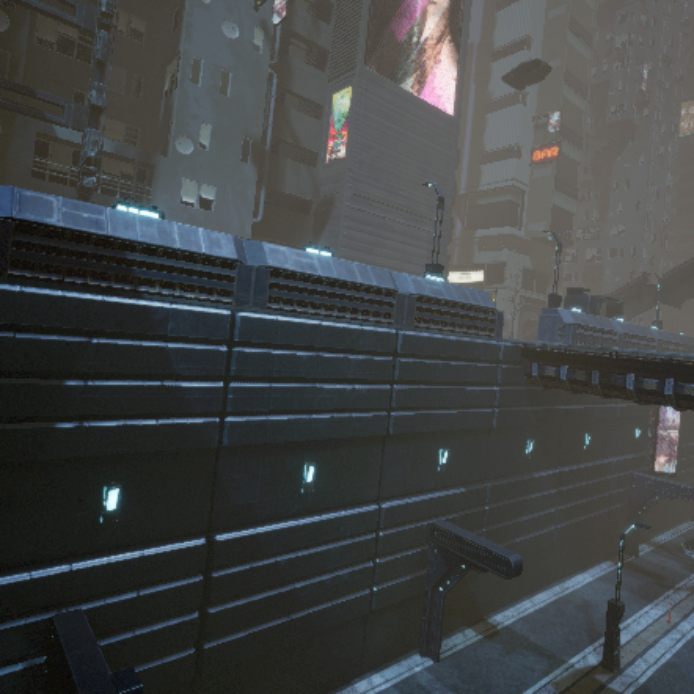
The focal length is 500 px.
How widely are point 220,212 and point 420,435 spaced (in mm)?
15688

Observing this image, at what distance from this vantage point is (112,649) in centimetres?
1248

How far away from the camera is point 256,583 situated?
1467cm

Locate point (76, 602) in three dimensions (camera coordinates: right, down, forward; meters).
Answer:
(-6.07, 5.74, 12.12)

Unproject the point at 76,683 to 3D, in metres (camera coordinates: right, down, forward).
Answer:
(-4.79, 5.98, 9.62)

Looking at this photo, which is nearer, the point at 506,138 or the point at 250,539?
the point at 250,539

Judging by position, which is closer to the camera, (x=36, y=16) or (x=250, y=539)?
(x=250, y=539)

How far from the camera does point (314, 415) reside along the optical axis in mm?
15441

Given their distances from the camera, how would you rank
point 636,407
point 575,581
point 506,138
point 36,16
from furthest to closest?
point 506,138, point 636,407, point 575,581, point 36,16

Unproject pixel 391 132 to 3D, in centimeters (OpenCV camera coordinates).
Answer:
(286, -1342, 3064)

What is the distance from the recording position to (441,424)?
18940 millimetres

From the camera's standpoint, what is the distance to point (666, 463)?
1287 inches

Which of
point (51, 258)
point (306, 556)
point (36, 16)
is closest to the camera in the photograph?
point (51, 258)

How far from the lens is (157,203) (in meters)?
24.3

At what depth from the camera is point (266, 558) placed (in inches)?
588

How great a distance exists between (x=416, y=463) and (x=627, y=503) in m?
19.2

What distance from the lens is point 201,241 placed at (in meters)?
13.6

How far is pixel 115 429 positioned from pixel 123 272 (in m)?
3.66

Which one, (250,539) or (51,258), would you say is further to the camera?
(250,539)

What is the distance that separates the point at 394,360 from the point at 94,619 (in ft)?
35.1

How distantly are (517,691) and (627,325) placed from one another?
71.3 feet

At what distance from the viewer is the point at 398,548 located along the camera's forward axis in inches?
710

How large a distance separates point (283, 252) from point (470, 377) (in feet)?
29.9
